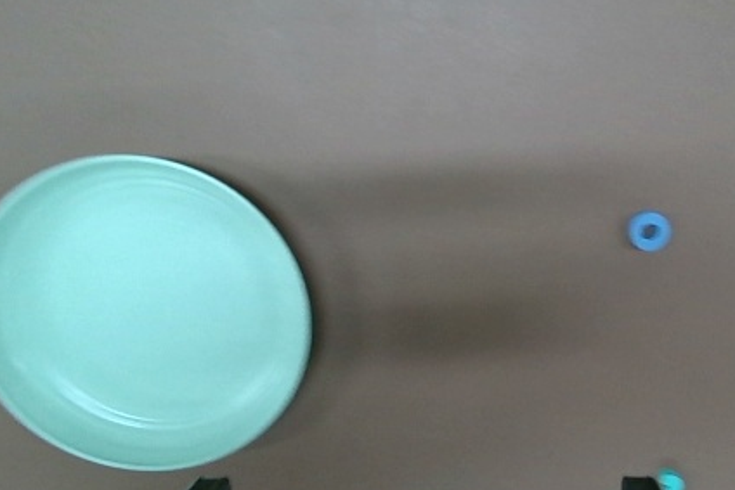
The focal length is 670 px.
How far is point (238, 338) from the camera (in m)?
0.42
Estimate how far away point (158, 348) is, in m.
0.42
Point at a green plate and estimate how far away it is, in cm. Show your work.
Location: (136, 305)
Edges: (136, 156), (136, 468)
Apparent size = 468 - 156 = 312 px
True size: about 19.7 cm
Distance = focal length * true size / apparent size = 670 * 19.7 / 312 = 42.3 cm
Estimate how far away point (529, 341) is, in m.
0.45
